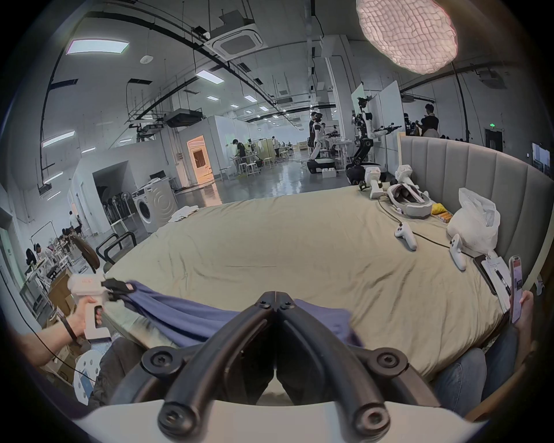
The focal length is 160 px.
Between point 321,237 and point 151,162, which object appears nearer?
point 321,237

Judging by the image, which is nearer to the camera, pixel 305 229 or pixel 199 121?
pixel 305 229

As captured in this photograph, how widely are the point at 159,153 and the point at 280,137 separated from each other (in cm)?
572.3

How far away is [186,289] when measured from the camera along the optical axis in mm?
468

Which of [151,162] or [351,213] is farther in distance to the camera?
[151,162]

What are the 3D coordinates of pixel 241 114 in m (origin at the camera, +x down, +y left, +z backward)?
(-4.989, 1.664, -6.504)

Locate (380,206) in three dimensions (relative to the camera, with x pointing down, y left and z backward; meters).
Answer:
(-0.076, -0.530, -0.734)

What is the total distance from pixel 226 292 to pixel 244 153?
688.7cm

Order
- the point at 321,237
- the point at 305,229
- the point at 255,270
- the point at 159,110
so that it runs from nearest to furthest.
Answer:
the point at 255,270
the point at 321,237
the point at 305,229
the point at 159,110

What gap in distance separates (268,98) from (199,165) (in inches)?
176.39

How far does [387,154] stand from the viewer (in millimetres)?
2748

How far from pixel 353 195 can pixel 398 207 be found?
12.72 inches

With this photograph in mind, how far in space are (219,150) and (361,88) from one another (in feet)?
18.980

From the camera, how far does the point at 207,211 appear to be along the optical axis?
48.19 inches

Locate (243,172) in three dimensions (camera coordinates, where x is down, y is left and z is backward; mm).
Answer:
(-2063, 1396, -6518)

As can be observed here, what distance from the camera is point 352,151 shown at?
379.6 cm

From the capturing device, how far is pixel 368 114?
1863 millimetres

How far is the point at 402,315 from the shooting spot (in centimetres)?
25.6

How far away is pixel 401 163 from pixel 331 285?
3.605 ft

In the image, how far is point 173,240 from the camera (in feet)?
2.783

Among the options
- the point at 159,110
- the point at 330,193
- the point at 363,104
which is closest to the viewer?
the point at 330,193

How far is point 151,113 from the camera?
465.1 cm

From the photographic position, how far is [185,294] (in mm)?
447
